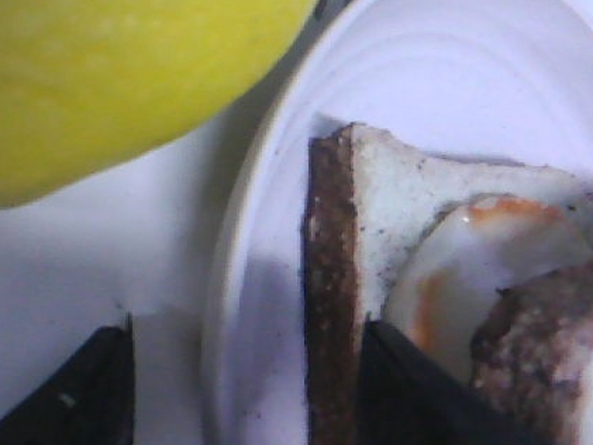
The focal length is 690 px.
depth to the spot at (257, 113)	16 cm
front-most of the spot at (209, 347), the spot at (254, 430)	The spot at (209, 347)
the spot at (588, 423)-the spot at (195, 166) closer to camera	The spot at (588, 423)
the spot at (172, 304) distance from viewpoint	14 cm
